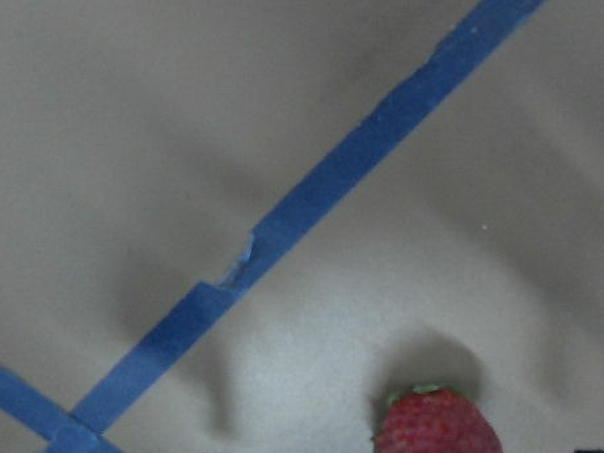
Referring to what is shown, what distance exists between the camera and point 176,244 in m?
0.143

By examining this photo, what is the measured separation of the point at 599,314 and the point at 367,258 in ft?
0.207

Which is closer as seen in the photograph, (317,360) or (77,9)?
(77,9)

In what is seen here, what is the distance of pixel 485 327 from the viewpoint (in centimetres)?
15.1

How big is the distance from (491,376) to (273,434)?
5.9cm

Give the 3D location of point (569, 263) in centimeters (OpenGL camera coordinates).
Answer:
(6.7, -0.9, -14.7)

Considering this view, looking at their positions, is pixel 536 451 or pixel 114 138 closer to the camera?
pixel 114 138

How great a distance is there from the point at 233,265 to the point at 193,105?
0.037 m

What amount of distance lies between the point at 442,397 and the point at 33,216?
10.2 cm

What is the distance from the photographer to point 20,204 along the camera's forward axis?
140mm

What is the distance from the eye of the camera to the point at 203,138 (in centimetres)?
13.7

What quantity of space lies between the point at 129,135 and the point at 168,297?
0.038 meters

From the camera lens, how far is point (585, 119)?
0.138 metres

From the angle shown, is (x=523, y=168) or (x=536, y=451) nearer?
(x=523, y=168)

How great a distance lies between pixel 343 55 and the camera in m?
0.133

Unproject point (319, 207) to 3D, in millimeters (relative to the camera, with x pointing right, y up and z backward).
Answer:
(4, 4, -142)

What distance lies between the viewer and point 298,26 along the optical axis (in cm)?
13.1

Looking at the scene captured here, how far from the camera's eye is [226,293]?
14.7 cm

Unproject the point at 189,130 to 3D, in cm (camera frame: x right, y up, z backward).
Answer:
(-2.4, 2.1, -13.6)

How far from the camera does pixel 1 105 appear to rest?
0.134 metres
